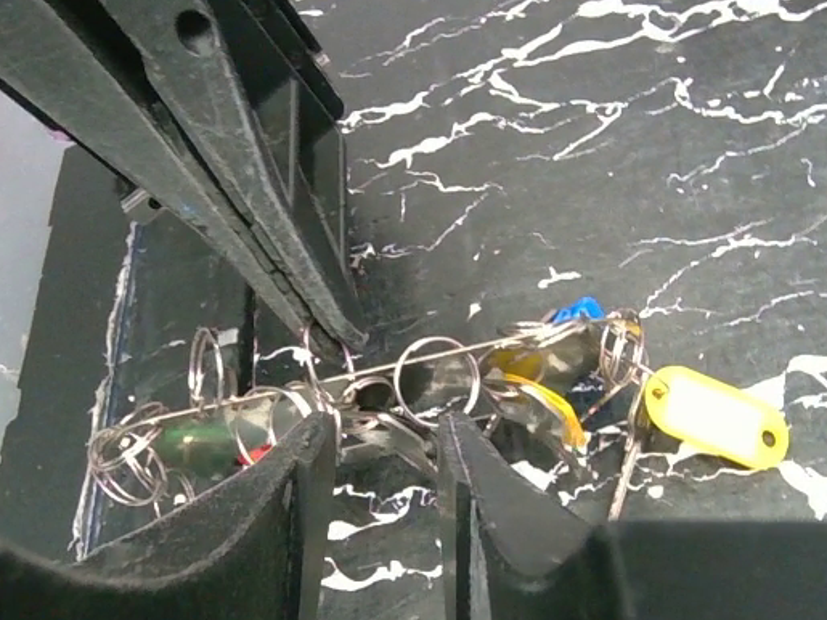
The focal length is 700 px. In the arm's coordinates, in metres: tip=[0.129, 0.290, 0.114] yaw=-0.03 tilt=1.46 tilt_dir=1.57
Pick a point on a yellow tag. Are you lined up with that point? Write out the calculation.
Yellow tag: at (699, 408)
Going straight down, the gripper lands at: (481, 554)
Offset right in the image ≈ 0.075 m
Offset up in the image ≈ 0.030 m
Image right, in the arm's axes = (cos(yaw), sin(yaw)) = (cos(-0.03), sin(-0.03)) = (1.000, -0.030)
Image up, in the arm's axes = (-sin(yaw), cos(yaw)) = (0.030, 1.000)
Move = offset right × image right + offset up × image up = 0.075 × (1.000, -0.030) + 0.030 × (0.030, 1.000) = (0.076, 0.028) m
New position = tip + move = (0.129, 0.290) + (0.076, 0.028) = (0.205, 0.318) m
Distance to move = √(0.076² + 0.028²) = 0.081 m
Lined up (within 0.02 m)? 0.081 ≥ 0.02, so no
